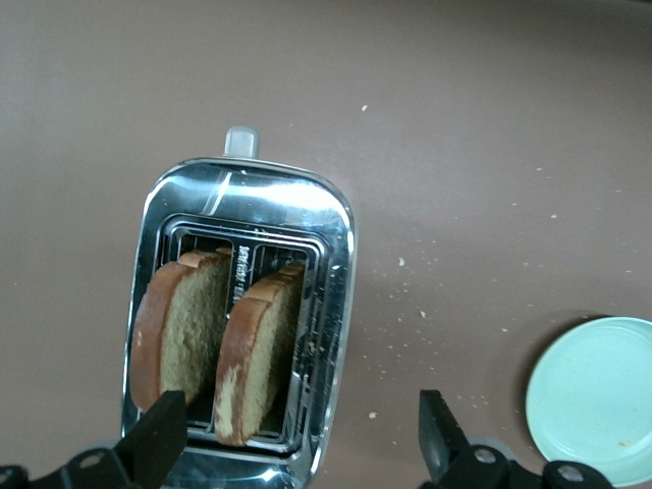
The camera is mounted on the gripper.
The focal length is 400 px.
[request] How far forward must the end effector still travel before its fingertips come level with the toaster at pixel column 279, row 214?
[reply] 11 cm
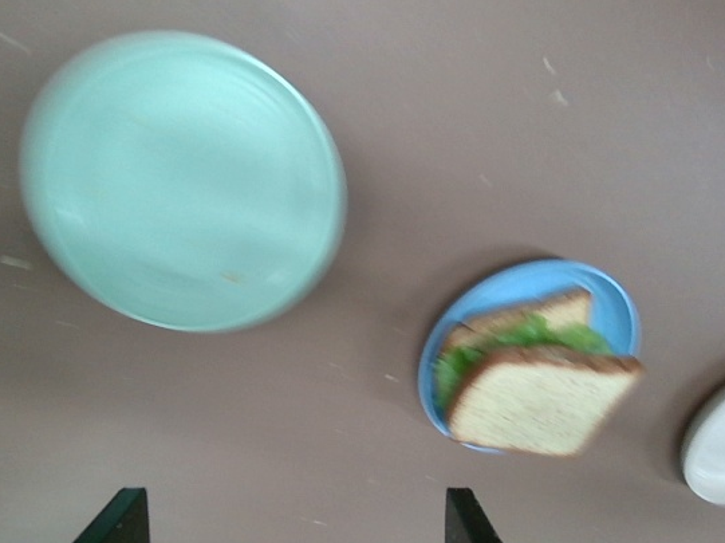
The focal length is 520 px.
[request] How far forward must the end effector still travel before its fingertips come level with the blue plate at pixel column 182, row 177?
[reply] 21 cm
